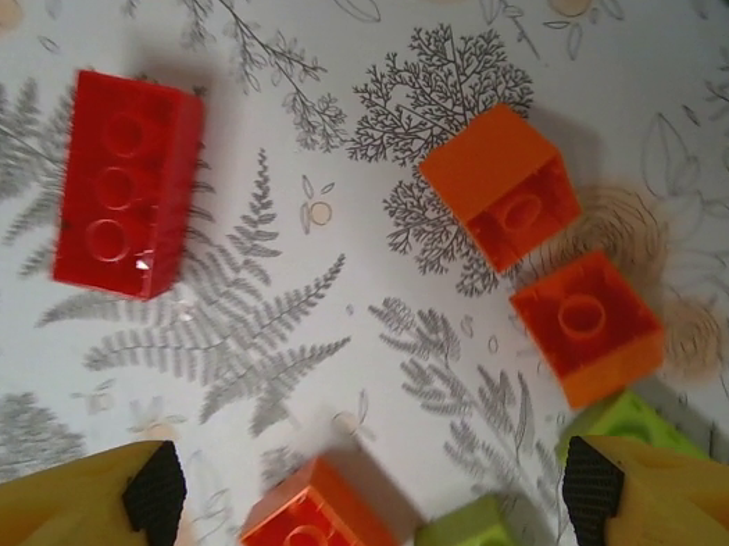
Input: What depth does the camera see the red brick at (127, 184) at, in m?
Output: I'd say 0.160 metres.
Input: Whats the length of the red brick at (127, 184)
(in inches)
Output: around 2.5 inches
